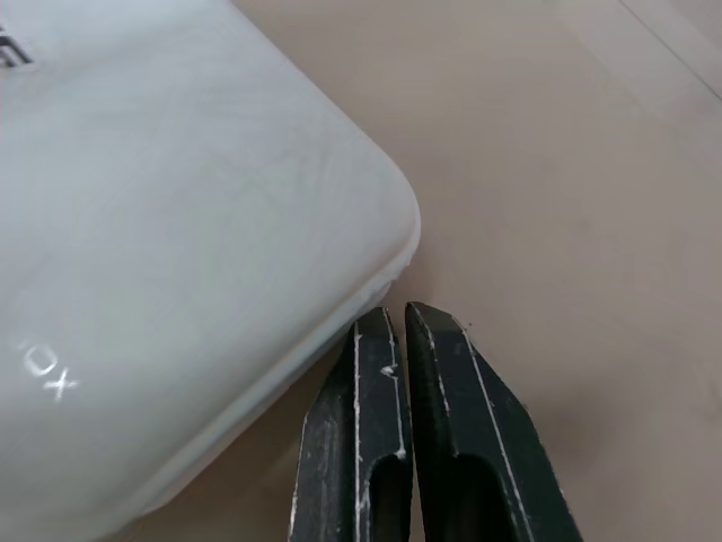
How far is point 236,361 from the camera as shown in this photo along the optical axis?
0.070m

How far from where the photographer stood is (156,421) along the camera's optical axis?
0.211 feet

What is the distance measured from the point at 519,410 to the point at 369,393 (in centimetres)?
2.2

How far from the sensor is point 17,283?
6.9 cm

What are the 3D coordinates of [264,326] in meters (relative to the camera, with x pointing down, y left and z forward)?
(0.009, 0.015, 0.073)

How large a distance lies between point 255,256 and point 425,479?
45mm

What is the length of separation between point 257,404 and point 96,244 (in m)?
0.038

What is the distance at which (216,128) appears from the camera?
86mm

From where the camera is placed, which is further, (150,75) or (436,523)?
(150,75)

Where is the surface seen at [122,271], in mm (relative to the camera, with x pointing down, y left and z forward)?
(0, 38, 72)

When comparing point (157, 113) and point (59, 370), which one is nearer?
point (59, 370)

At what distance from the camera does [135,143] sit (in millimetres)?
82

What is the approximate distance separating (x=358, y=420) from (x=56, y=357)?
0.045m

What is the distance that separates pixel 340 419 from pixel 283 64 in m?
0.077

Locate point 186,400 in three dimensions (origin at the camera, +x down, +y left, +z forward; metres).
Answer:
(0.019, 0.025, 0.066)

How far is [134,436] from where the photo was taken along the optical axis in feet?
0.207

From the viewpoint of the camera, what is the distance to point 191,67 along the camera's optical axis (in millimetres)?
92

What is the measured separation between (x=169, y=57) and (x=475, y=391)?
89 mm

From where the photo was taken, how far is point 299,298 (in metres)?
0.076

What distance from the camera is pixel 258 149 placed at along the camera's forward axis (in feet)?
0.282
